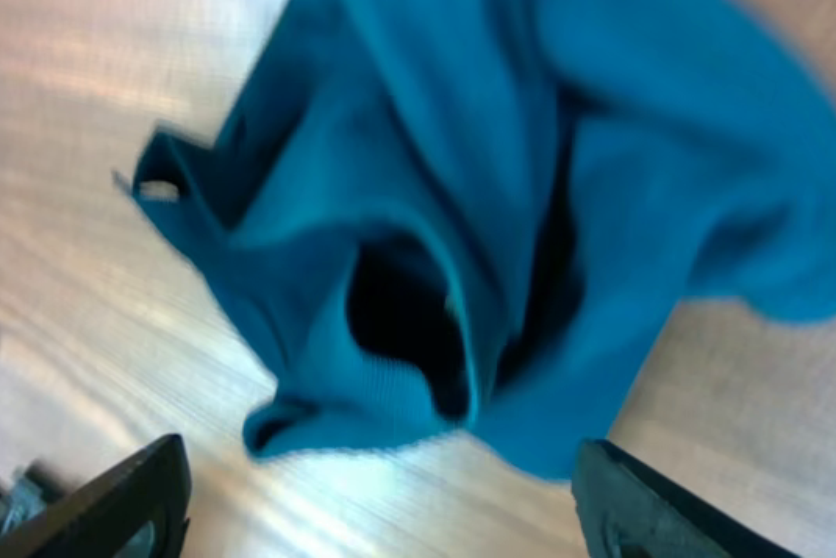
forward distance from the fingertips along the approach axis to the blue knit fabric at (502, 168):
8.3 centimetres
the blue knit fabric side relative to gripper (left/right):
Right
